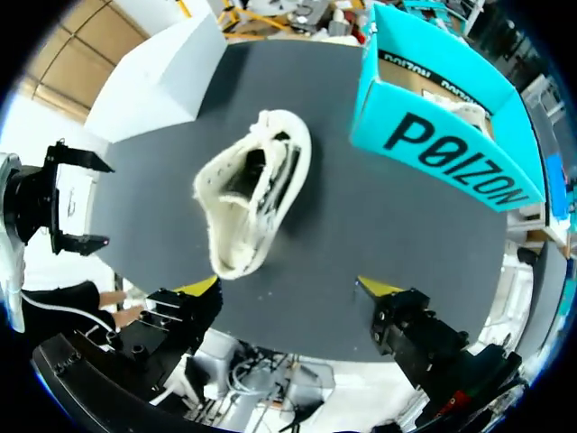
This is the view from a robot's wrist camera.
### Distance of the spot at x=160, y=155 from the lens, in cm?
Roughly 34.6 centimeters from the viewpoint.

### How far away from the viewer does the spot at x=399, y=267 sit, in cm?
It's about 26.0 centimeters away.

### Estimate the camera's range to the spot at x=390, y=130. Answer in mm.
Maybe 206 millimeters.

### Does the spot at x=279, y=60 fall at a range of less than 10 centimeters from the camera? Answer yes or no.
No.

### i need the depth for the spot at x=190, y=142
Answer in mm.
336 millimeters or so.

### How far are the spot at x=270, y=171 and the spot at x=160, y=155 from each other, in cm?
Roughly 30.9 centimeters.

